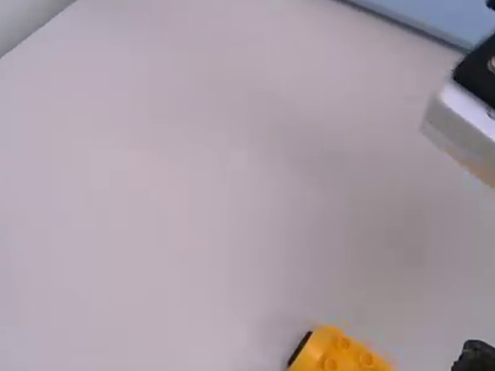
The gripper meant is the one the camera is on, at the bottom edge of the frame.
The forward distance from the fingertips along the gripper's axis to the held block is 7.9 cm.
The lateral and vertical move bringing the gripper in line with the held block is 9.0 cm to the right and 1.7 cm up.
